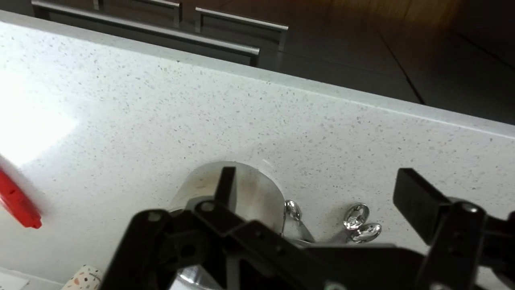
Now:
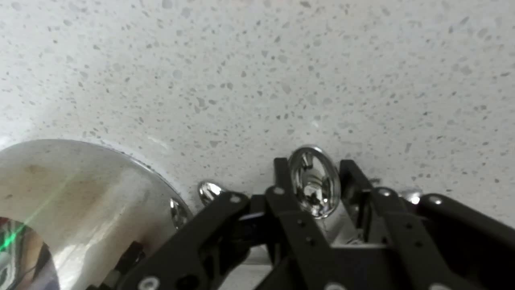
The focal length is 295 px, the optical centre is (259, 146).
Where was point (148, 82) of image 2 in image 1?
[287, 160]
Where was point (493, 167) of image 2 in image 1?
[407, 224]
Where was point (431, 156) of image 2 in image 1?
[386, 214]
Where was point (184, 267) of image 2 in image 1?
on the gripper
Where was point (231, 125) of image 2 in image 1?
[313, 183]
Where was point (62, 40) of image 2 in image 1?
[261, 138]
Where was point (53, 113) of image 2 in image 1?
[238, 158]
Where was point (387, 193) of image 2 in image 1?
on the gripper
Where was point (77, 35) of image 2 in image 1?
[269, 138]
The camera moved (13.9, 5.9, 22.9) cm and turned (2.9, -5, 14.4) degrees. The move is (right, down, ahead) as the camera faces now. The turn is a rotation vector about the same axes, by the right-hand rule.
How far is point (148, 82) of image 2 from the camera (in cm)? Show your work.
Match in image 1: (287, 160)
Lens distortion: small
Corrected for the turn = (287, 160) rotated by (-2.9, 5, -14.4) degrees = (318, 164)
Shift in x = 318 - 148 = 170 px
Pixels from centre = 318 - 259 = 59 px
Depth = (focal length · move right - pixels from centre · move ahead) / shift = (295 · 13.9 - 59 · 22.9) / 170 = (4100.5 - 1351.1) / 170 = 2749.4 / 170 = 16.2 cm
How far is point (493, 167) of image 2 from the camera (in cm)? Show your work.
Match in image 1: (407, 224)
Lens distortion: small
Corrected for the turn = (407, 224) rotated by (-2.9, 5, -14.4) degrees = (461, 199)
Shift in x = 461 - 493 = -32 px
Pixels from centre = 461 - 259 = 202 px
Depth = (focal length · move right - pixels from centre · move ahead) / shift = (295 · 13.9 - 202 · 22.9) / (-32) = (4100.5 - 4625.8) / (-32) = -525.3 / (-32) = 16.4 cm
